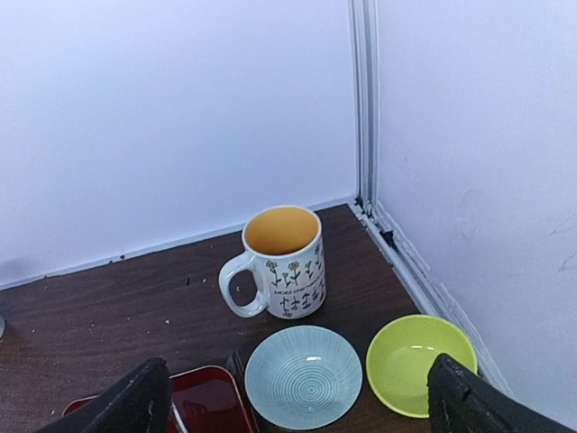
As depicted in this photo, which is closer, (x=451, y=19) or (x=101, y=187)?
(x=451, y=19)

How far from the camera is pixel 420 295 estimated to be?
1.270 ft

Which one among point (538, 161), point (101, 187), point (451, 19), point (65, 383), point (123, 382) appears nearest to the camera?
point (123, 382)

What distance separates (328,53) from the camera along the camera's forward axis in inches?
16.86

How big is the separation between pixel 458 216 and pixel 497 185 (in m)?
0.085

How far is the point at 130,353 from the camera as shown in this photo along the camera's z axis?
346mm

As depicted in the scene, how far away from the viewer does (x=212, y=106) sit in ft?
1.418

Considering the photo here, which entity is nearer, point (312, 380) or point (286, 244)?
point (312, 380)

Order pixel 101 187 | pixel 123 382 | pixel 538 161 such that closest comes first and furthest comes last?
pixel 123 382 → pixel 538 161 → pixel 101 187

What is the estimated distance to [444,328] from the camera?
11.01 inches

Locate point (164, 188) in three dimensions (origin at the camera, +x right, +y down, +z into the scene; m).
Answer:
(-0.216, -0.043, 0.484)

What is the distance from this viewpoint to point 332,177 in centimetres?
55.5

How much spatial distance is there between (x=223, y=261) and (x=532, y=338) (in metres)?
0.436

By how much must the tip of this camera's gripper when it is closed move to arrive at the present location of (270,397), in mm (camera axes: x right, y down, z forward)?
(-23, 122, 168)

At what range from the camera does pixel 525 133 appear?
208 millimetres

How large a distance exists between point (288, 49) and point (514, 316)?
459 mm

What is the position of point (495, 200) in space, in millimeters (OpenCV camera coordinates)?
(209, -14, 268)

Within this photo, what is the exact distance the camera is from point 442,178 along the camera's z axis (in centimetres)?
35.4

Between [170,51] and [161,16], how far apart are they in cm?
5.5

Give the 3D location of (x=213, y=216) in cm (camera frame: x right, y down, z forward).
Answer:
(-14.2, 0.3, 53.5)

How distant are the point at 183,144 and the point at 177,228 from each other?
16.0 centimetres

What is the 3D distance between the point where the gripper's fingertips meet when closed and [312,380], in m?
0.224

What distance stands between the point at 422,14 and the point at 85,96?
1.563ft

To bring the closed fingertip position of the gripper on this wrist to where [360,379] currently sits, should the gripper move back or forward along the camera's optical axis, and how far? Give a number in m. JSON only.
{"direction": "forward", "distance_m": 0.150}

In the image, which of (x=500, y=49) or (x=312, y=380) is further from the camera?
(x=312, y=380)

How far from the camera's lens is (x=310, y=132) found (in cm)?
49.6

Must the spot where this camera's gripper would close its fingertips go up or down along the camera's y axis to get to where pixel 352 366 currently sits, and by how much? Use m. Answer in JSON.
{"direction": "down", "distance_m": 0.089}
